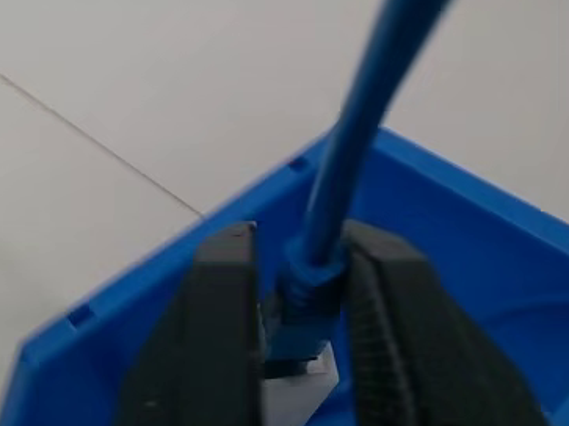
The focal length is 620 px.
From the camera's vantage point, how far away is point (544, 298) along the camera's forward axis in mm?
186

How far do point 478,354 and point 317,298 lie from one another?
0.028 metres

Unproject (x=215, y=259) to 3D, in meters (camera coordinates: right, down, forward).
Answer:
(-0.009, 0.006, 0.080)

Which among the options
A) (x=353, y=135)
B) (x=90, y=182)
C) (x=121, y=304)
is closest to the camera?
(x=353, y=135)

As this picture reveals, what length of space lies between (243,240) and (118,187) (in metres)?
0.264

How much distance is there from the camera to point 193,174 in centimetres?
33.6

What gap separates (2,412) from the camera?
0.534ft

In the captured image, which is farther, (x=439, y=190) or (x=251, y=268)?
(x=439, y=190)

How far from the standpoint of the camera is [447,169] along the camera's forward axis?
203mm

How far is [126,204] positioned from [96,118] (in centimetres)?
9.0

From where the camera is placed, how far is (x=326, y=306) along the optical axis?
0.304ft

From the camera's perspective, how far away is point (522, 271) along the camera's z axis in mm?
189

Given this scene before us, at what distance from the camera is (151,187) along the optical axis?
0.332 meters

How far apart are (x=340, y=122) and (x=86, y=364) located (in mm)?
130

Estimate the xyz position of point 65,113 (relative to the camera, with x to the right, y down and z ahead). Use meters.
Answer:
(-0.144, -0.065, 0.394)

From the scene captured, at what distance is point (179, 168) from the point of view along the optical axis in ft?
1.120

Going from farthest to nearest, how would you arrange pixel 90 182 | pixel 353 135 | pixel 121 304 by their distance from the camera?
pixel 90 182 > pixel 121 304 > pixel 353 135

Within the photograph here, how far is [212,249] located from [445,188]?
130 mm

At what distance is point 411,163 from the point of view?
205 mm

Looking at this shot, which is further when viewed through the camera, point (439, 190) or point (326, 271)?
point (439, 190)

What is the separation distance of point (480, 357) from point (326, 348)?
0.045 meters

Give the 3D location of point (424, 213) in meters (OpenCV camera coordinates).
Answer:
(0.046, 0.000, 0.207)

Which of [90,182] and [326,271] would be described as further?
[90,182]
